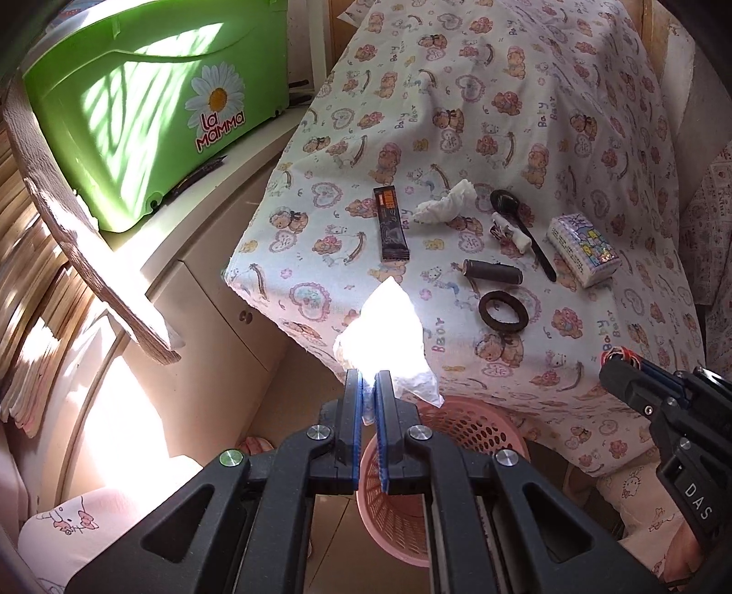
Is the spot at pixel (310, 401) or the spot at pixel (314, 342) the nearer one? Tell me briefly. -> The spot at pixel (314, 342) is closest.
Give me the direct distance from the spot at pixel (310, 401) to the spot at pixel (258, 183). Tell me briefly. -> About 44.3 centimeters, straight-line.
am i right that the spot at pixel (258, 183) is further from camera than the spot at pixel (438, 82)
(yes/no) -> Yes
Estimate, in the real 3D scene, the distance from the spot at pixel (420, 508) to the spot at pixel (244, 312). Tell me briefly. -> The distance is about 49.0 centimeters.
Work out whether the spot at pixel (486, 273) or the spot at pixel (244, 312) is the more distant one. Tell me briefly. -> The farther one is the spot at pixel (244, 312).
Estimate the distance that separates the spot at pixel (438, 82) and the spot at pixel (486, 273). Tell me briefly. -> About 22.7 centimeters, straight-line.
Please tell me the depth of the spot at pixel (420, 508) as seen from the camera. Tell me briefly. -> About 43.7 centimeters from the camera.
